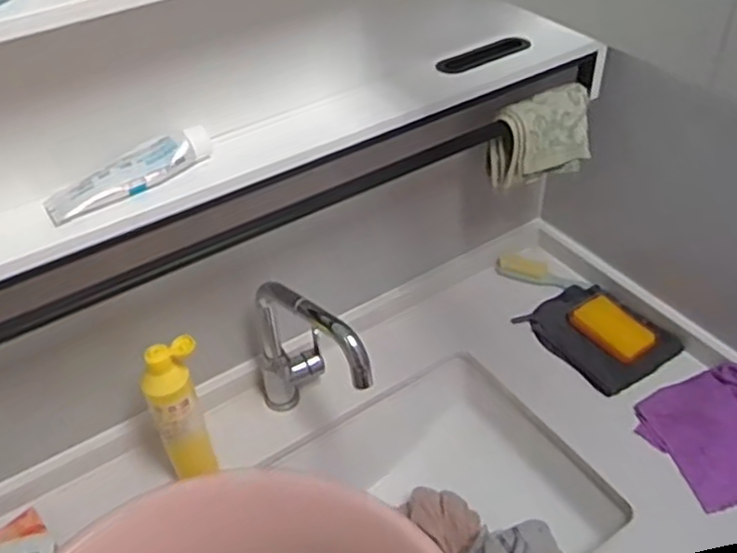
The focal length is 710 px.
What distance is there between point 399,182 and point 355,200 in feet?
0.242

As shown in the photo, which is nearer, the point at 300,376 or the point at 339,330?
the point at 339,330

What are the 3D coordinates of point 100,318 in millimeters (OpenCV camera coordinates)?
(-352, 56, 921)

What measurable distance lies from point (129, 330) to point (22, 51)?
0.372m

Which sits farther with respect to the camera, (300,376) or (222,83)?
(300,376)

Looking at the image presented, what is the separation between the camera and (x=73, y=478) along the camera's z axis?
2.951ft

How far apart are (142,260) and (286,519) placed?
39.1cm

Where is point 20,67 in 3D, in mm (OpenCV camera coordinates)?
(-374, -224, 752)

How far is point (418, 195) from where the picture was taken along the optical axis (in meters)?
1.073

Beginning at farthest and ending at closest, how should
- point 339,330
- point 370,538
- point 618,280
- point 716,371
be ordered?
point 618,280 → point 716,371 → point 339,330 → point 370,538

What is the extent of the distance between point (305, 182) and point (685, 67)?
1.918ft

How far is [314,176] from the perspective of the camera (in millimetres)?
957

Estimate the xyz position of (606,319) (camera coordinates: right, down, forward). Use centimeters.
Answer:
(33.7, 6.1, 100.6)

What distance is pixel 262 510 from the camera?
2.279 ft

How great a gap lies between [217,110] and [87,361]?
0.379 metres

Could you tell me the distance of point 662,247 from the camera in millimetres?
1009

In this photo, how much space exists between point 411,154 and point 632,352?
40.7 cm

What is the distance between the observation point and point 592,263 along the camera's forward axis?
110.6 centimetres

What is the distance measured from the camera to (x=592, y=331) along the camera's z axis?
3.325ft

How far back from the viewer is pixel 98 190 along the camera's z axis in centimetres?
66.1

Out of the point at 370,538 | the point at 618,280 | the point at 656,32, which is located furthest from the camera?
the point at 618,280

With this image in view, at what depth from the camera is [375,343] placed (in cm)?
104.8

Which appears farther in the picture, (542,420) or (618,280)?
(618,280)
